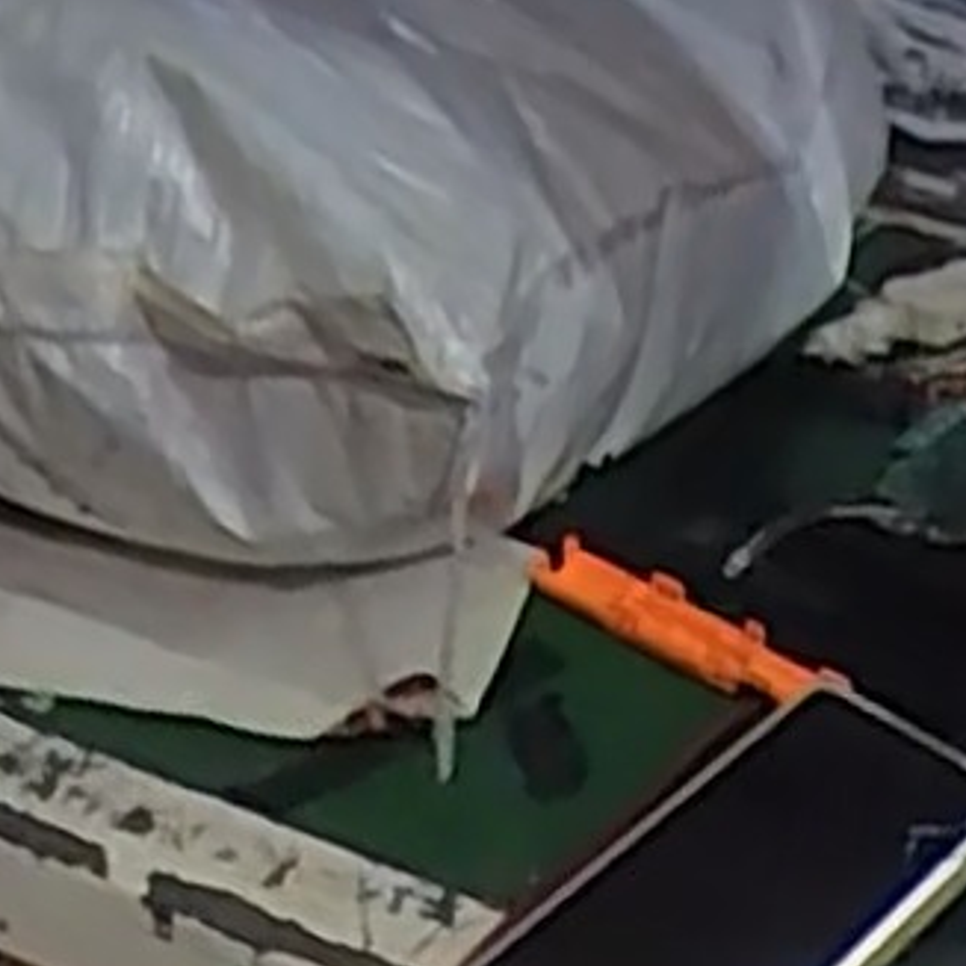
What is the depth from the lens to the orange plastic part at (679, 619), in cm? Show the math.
Edge pixels: (566, 535), (850, 688)
Actual size parallel to the image plane ≈ 10.7 cm
Size in pixels = √((850 - 566)² + (688 - 535)²) = 323 px
Focal length ≈ 2200 px
Depth = focal length × actual size / size in pixels = 2200 × 10.7 / 323 = 72.9 cm
